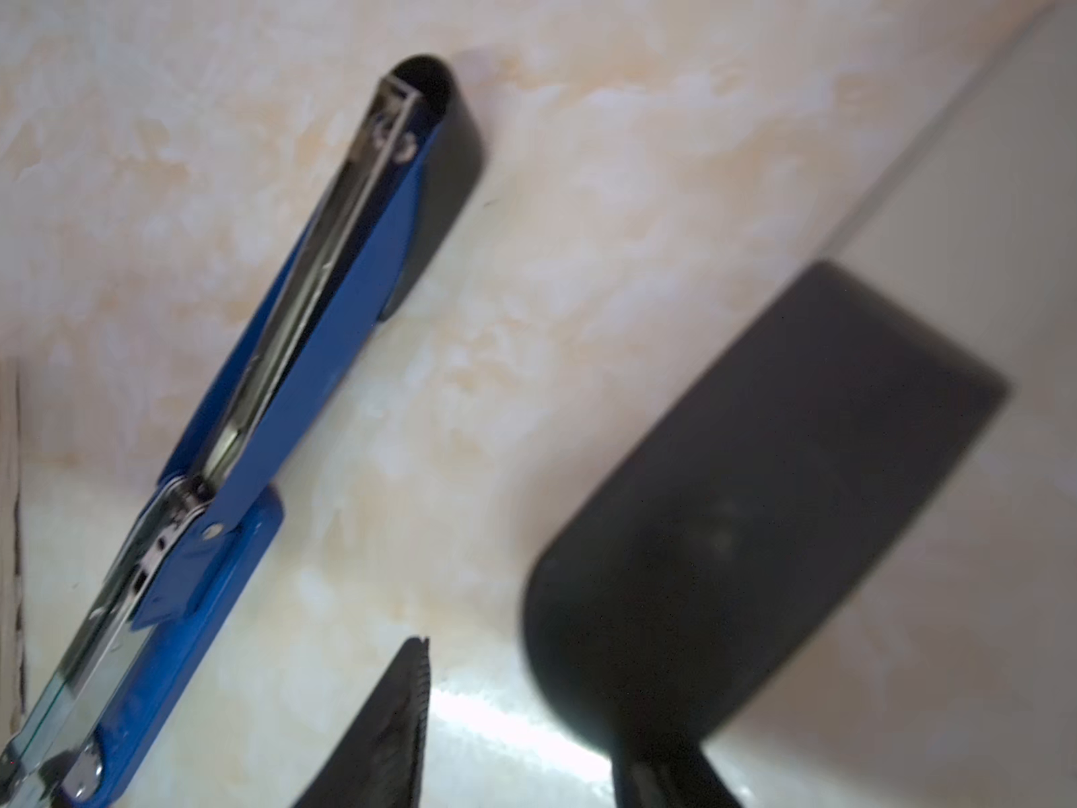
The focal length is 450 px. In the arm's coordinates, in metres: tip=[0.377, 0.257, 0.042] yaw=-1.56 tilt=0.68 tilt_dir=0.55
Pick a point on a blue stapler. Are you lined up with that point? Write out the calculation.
Blue stapler: at (397, 192)
Where the gripper would land if it went straight down: (552, 614)
Error right in the picture ≈ -0.032 m
Error up in the picture ≈ 0.105 m
Picture right, in the arm's axes = (cos(yaw), sin(yaw)) = (cos(-1.56), sin(-1.56)) = (0.011, -1.000)
Picture up, in the arm's axes = (-sin(yaw), cos(yaw)) = (1.000, 0.011)
Move = error right × picture right + error up × picture up = -0.032 × (0.011, -1.000) + 0.105 × (1.000, 0.011) = (0.105, 0.033) m
New position = tip + move = (0.377, 0.257) + (0.105, 0.033) = (0.482, 0.290) m
Distance to move = √(0.105² + 0.033²) = 0.110 m
Lined up (within 0.02 m)? 0.110 ≥ 0.02, so no
